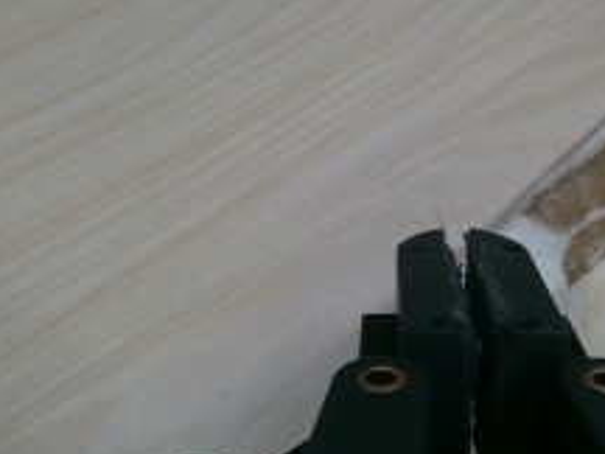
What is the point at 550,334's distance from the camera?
74 millimetres

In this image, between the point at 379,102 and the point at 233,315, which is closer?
the point at 233,315

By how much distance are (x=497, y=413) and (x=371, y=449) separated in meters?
0.024

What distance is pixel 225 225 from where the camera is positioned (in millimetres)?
193

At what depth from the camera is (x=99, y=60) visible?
24.2 cm

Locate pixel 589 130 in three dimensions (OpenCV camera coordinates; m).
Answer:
(0.099, -0.034, 0.198)

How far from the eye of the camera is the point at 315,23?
0.798 feet

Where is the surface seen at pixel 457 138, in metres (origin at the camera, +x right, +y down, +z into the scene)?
(0.053, -0.030, 0.203)

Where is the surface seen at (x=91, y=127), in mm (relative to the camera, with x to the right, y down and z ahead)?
(-71, -34, 223)

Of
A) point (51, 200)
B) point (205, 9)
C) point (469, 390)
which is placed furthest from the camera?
point (205, 9)

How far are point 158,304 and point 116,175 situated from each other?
0.170 feet

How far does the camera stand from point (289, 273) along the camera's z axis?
181 millimetres

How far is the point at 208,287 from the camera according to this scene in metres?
0.182

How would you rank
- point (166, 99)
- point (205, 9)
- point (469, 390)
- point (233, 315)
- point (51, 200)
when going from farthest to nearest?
point (205, 9) > point (166, 99) > point (51, 200) > point (233, 315) > point (469, 390)

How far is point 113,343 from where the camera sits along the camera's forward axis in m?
0.176

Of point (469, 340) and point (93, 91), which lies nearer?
point (469, 340)

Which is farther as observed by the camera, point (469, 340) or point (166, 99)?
point (166, 99)

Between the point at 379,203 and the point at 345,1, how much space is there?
4.03 inches

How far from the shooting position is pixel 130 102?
228mm

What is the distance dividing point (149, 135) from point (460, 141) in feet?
0.346

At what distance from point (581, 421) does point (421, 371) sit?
0.020 meters

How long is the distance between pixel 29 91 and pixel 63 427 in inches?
5.02

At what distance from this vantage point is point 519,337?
0.074 meters
